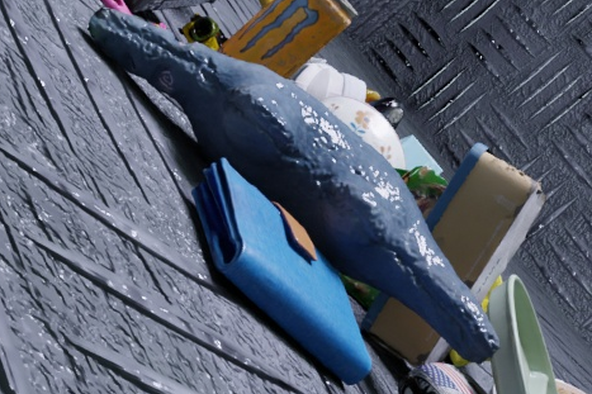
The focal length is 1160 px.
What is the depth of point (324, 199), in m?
0.775
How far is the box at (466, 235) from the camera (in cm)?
89.3
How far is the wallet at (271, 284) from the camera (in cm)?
72.1
